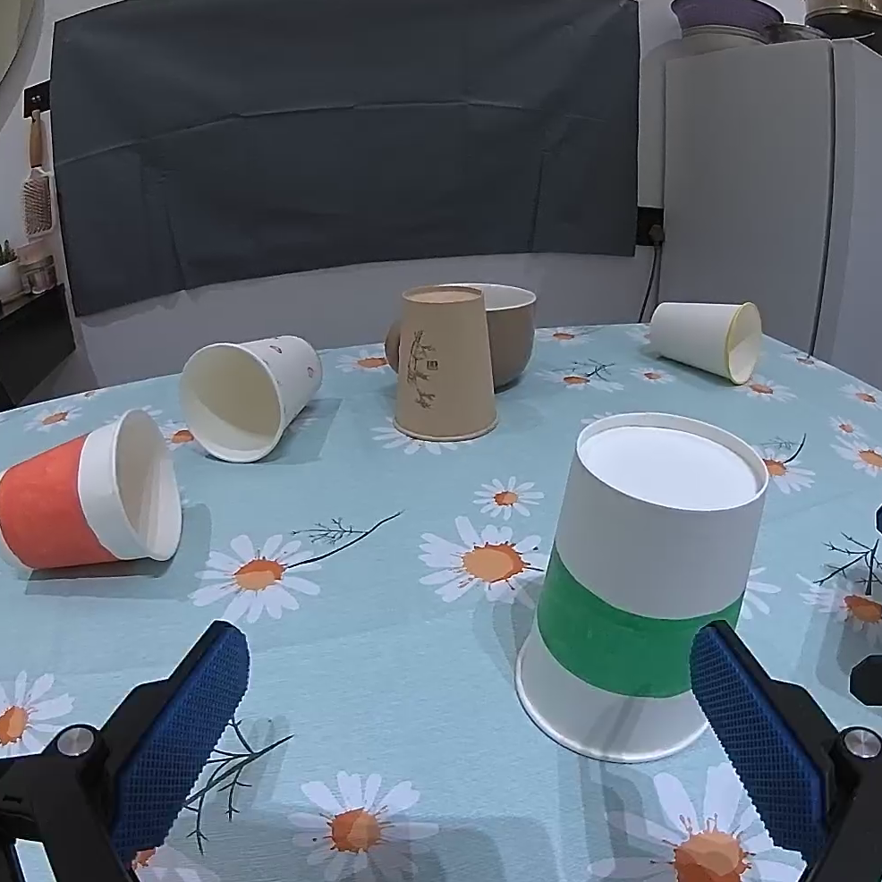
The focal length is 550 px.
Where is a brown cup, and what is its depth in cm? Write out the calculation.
Location: (444, 364)
Edge pixels: (398, 363), (491, 363)
Size in the image = 491 - 398 = 93 px
True size ≈ 5.8 cm
Depth = focal length × true size / size in the image = 550 × 5.8 / 93 = 34.3 cm
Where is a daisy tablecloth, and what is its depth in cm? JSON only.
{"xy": [379, 695], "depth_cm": 17.7}
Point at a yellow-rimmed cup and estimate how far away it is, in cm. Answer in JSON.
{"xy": [710, 340], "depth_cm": 43.0}
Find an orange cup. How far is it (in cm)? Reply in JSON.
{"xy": [84, 507], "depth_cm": 19.1}
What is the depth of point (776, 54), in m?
0.631
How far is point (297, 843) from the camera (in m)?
0.126
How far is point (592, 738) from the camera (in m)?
0.153
